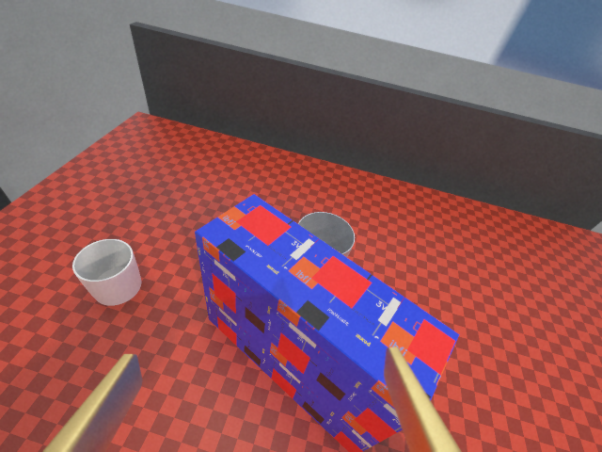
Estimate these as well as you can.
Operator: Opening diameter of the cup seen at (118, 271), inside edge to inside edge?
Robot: 5 centimetres
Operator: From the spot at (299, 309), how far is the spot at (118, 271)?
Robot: 27 centimetres
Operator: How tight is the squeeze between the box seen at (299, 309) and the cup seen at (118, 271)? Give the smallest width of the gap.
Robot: 9 centimetres
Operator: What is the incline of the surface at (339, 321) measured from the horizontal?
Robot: 0 degrees
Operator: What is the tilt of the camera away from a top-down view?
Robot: 44 degrees
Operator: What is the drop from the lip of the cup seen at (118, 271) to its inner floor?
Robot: 5 centimetres
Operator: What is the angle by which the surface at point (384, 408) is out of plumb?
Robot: 0 degrees
